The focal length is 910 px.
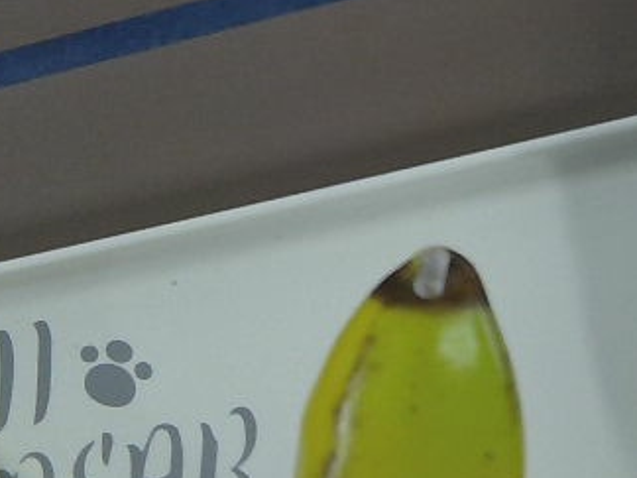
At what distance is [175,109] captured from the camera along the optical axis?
0.827 feet

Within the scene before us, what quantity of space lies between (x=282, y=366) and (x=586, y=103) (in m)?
0.109

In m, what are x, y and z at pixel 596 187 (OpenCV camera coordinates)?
(0.073, -0.014, 0.241)

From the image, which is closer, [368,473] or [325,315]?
[368,473]

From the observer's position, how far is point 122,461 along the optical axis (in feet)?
0.867

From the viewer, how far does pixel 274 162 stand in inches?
9.89

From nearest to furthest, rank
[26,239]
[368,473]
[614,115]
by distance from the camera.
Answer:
[368,473] < [614,115] < [26,239]

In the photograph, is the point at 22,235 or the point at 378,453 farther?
the point at 22,235

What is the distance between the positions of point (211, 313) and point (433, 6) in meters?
0.104

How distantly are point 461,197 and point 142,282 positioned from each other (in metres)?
0.091

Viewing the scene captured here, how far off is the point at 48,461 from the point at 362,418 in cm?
16.7

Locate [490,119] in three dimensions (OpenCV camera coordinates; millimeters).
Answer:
(46, -32, 244)

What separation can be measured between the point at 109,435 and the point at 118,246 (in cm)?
5.5

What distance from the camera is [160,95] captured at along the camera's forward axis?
9.93 inches

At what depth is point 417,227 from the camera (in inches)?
9.73

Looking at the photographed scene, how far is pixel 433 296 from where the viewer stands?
0.430 ft

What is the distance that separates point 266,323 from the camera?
0.837 feet

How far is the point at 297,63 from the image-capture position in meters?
0.247

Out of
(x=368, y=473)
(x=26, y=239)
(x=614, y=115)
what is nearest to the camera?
(x=368, y=473)

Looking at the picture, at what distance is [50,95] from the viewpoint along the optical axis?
0.255m

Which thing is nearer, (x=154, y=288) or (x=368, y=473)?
(x=368, y=473)

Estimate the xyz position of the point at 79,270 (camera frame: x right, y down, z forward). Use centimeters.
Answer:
(-6.6, 0.9, 25.6)

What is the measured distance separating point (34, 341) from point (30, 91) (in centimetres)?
7.1
